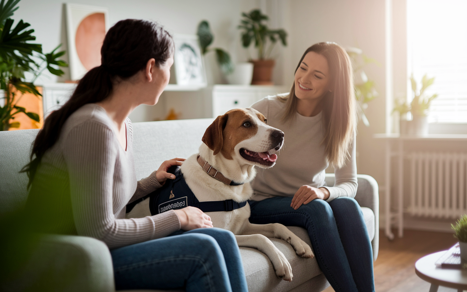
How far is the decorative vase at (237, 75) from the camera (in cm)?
390.2
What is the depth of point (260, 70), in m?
4.094
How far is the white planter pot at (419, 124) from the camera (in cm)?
318.8
